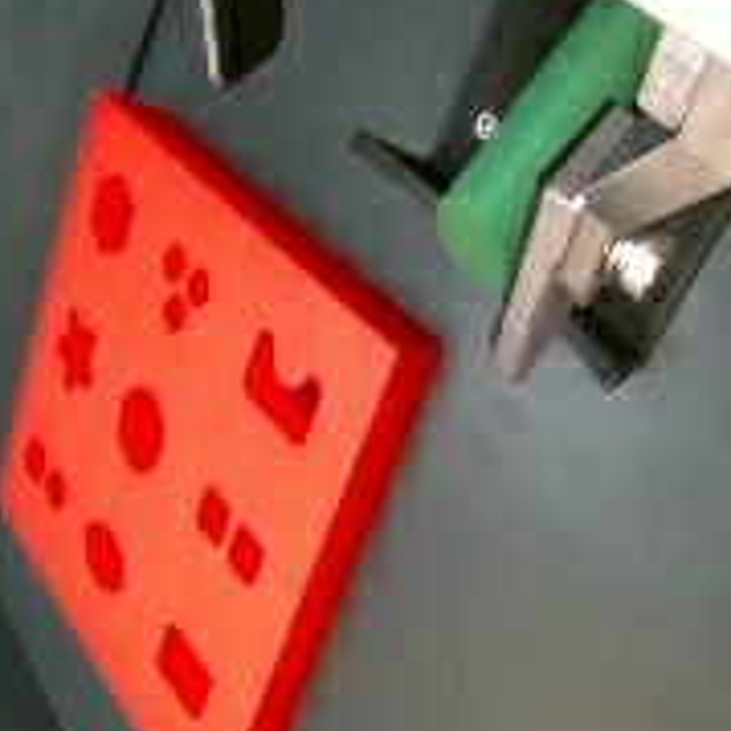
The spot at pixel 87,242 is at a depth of 37.2 centimetres.
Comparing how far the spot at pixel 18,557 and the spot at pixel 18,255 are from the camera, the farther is the spot at pixel 18,557.
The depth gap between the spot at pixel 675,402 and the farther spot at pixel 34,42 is 11.6 centimetres.
